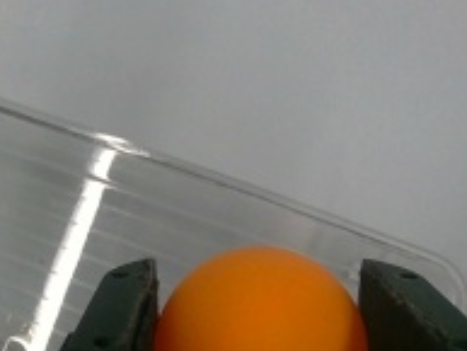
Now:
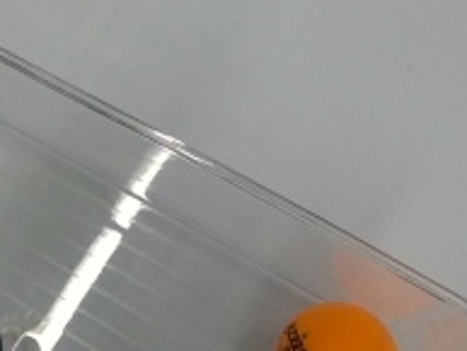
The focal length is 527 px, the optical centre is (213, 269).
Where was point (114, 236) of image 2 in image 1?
[84, 224]
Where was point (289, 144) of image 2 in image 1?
[244, 90]
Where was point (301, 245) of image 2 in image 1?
[274, 199]
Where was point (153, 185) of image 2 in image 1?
[110, 161]
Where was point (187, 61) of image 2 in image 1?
[119, 15]
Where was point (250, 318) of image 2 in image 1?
hidden
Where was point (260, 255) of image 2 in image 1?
[234, 217]
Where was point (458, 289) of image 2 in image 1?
[442, 216]
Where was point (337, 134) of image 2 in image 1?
[294, 70]
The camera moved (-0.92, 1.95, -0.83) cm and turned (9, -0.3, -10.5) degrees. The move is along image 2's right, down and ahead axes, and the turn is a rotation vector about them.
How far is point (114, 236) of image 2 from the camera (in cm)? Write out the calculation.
Match in image 1: (84, 224)
Lens distortion: small
With the camera's turn undone = (84, 224) rotated by (-9, 0.3, 10.5) degrees = (90, 284)
Parallax in y = 284 - 236 = 48 px
Pixels from centre = 284 - 269 = 15 px
Depth = (focal length · move down - pixels from centre · move ahead) / parallax = (527 · 1.95 - 15 · (-0.83)) / 48 = (1027.65 - (-12.45)) / 48 = 1040.1 / 48 = 21.7 cm
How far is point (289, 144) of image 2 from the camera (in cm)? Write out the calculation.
Match in image 1: (244, 90)
Lens distortion: small
With the camera's turn undone = (244, 90) rotated by (-9, 0.3, 10.5) degrees = (269, 186)
Parallax in y = 186 - 144 = 42 px
Pixels from centre = 186 - 269 = -83 px
Depth = (focal length · move down - pixels from centre · move ahead) / parallax = (527 · 1.95 - (-83) · (-0.83)) / 42 = (1027.65 - 68.89) / 42 = 958.76 / 42 = 22.8 cm
